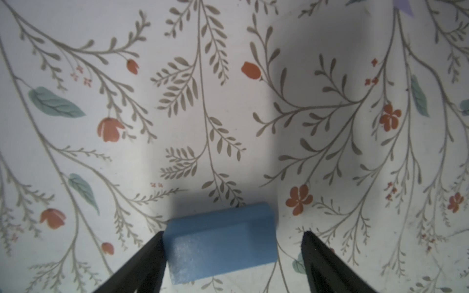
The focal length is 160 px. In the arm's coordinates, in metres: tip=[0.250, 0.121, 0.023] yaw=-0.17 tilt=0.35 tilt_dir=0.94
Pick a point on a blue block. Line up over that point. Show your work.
Blue block: at (220, 243)
Where the gripper would land: (234, 239)
Error right in the picture ≈ -0.009 m
Error up in the picture ≈ 0.004 m
Picture right, in the arm's axes = (cos(yaw), sin(yaw)) = (cos(-0.17), sin(-0.17)) = (0.986, -0.169)
Picture up, in the arm's axes = (-sin(yaw), cos(yaw)) = (0.169, 0.986)
Move = error right * picture right + error up * picture up = -0.009 * (0.986, -0.169) + 0.004 * (0.169, 0.986) = (-0.008, 0.005) m
New position = tip + move = (0.250, 0.121) + (-0.008, 0.005) = (0.242, 0.126) m
Length of the move = sqrt((-0.008)^2 + 0.005^2) = 0.009 m
Lined up to begin with (within 0.02 m)? 0.009 < 0.02, so yes
